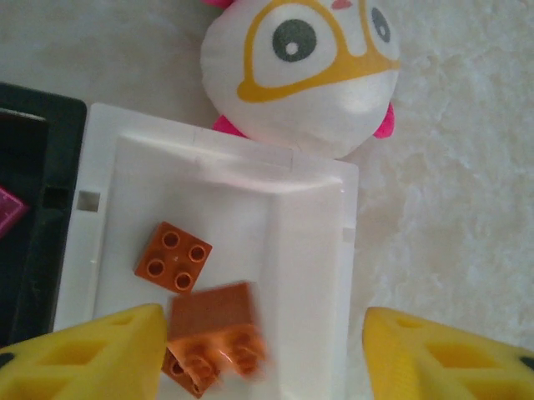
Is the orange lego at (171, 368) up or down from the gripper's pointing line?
Move down.
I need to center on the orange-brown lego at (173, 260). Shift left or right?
The orange-brown lego at (173, 260)? left.
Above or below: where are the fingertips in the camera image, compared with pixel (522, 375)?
The fingertips appear above pixel (522, 375) in the camera image.
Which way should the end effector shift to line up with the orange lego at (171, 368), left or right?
My answer: left.
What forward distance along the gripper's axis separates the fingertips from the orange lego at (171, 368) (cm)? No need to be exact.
About 4cm along the axis.
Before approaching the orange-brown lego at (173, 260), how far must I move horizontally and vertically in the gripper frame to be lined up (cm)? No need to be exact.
Move 5cm left and 3cm down.
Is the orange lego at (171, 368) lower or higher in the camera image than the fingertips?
In the camera image, the orange lego at (171, 368) appears lower than the fingertips.
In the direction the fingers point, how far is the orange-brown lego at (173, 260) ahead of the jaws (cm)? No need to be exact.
Close to 8cm.
